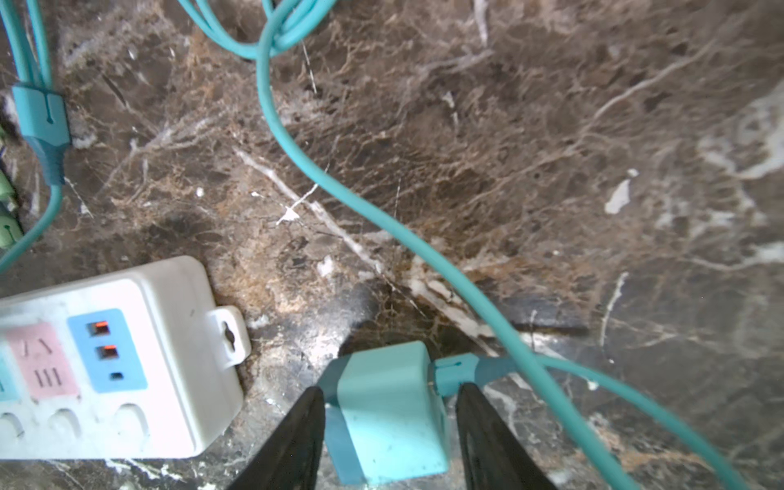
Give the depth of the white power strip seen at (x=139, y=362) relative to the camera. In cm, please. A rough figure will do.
11 centimetres
